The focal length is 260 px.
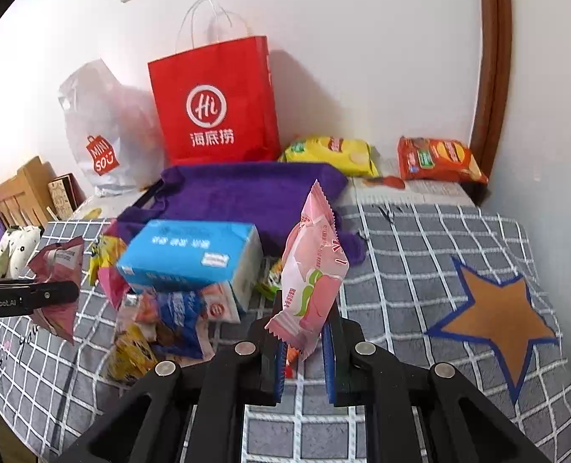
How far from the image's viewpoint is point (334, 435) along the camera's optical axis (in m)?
0.15

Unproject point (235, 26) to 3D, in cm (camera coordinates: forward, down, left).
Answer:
(40.4, -42.0, 11.2)

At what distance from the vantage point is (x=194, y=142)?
47.6 centimetres

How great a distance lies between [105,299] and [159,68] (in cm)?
40.6

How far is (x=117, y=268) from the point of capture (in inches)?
10.64

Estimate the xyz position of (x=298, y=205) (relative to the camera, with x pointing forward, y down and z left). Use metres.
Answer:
(0.392, -0.039, -0.019)

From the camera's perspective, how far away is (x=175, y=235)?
0.906ft

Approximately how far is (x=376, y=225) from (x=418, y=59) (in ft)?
1.25

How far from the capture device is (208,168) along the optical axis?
492 mm

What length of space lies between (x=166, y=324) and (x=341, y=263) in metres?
0.19

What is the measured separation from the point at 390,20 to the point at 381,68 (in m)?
0.11

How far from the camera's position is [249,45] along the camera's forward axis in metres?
0.34

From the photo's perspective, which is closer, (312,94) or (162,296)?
(162,296)

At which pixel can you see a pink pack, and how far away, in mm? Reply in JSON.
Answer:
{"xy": [312, 270], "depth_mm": 96}

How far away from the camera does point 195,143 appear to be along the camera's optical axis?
477 mm

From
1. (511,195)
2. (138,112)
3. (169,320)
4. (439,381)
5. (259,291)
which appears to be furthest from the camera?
(138,112)

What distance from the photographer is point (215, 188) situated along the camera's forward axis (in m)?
0.47

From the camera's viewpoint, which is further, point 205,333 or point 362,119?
point 362,119
